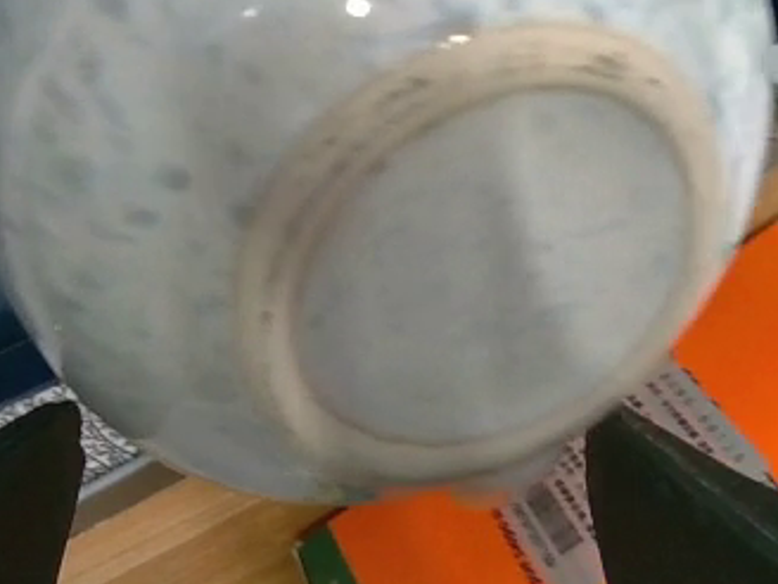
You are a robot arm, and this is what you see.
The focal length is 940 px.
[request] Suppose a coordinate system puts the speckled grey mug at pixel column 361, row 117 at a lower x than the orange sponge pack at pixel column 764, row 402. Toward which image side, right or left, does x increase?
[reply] Right
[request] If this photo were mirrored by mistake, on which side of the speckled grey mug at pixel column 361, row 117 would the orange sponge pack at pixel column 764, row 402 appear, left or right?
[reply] Left
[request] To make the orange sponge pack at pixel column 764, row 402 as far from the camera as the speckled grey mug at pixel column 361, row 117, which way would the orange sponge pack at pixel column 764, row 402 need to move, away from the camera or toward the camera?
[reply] Toward the camera
